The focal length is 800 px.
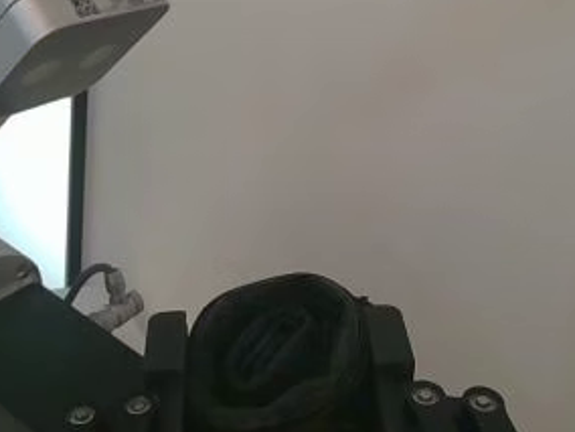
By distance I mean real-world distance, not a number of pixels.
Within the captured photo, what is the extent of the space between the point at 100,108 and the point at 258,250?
0.349 metres

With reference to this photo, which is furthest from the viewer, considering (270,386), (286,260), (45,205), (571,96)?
(45,205)

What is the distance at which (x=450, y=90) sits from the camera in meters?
0.390

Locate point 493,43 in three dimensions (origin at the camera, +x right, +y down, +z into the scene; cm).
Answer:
(9.3, -7.9, 36.5)

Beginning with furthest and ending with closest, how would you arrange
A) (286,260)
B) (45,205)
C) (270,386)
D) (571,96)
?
(45,205)
(286,260)
(571,96)
(270,386)

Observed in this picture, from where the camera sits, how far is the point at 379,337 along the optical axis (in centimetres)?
16.7

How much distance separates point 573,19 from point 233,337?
0.230 m

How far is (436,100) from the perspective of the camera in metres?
0.399

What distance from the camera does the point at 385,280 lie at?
44.4 centimetres

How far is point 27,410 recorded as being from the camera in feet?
0.698

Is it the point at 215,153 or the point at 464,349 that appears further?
the point at 215,153

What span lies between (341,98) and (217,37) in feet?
0.538

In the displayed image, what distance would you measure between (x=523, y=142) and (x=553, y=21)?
53 mm

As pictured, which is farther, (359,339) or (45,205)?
(45,205)

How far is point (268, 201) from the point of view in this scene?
552mm

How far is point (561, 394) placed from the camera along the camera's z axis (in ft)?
1.133

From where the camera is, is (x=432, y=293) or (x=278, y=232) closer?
(x=432, y=293)

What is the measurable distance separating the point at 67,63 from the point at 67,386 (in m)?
0.093

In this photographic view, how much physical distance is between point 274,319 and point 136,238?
0.623 m

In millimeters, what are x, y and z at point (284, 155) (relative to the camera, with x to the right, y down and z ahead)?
(-3, -40, 528)

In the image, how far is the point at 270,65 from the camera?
53.3 centimetres

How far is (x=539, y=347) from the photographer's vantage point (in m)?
0.355

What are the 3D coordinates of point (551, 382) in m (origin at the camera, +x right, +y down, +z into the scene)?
(0.113, 0.071, 0.349)
